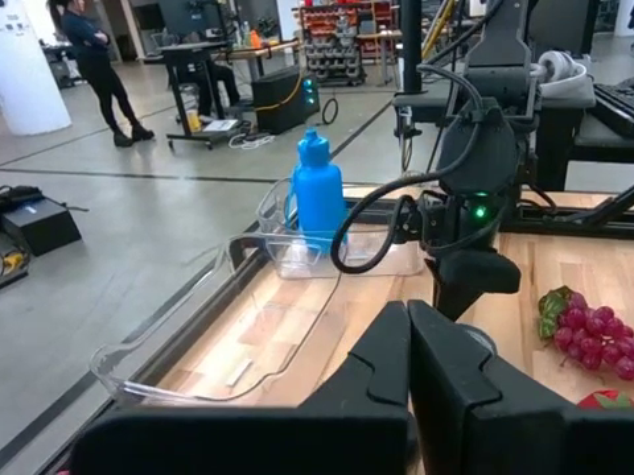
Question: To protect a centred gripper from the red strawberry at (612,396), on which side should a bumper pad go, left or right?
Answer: right

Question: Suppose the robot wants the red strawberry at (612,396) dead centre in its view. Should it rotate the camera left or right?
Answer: right

